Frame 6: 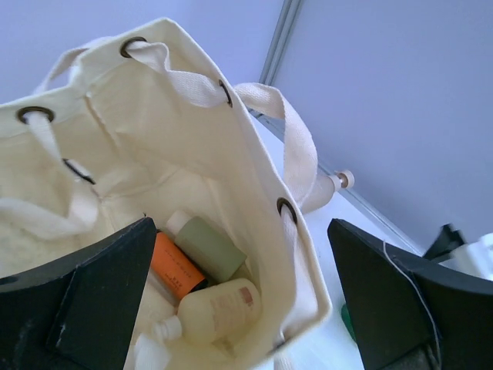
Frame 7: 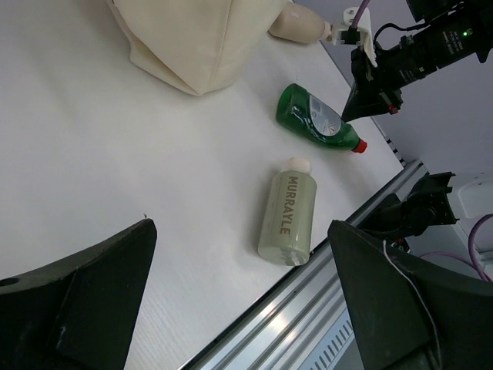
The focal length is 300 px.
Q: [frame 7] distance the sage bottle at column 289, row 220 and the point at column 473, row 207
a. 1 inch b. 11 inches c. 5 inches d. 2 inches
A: b
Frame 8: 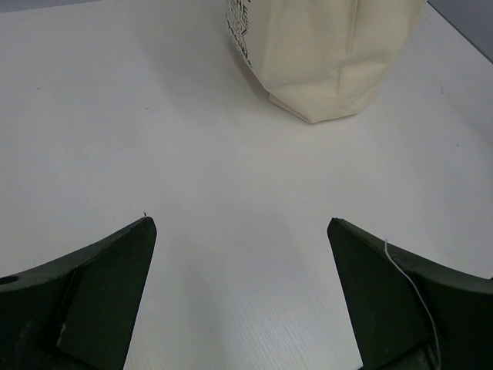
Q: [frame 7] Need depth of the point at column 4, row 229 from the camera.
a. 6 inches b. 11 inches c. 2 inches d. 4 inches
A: b
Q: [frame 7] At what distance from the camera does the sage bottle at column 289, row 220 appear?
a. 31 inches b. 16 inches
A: b
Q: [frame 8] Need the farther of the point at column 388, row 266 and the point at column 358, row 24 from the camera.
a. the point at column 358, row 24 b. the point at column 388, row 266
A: a
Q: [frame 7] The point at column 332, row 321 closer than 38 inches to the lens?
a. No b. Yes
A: b
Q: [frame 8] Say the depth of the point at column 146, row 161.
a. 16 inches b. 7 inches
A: a
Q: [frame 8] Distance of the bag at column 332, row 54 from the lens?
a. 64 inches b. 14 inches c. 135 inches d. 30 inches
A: b
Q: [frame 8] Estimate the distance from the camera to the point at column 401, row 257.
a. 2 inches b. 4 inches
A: b
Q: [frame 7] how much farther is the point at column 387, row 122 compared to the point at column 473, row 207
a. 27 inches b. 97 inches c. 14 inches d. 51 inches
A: c
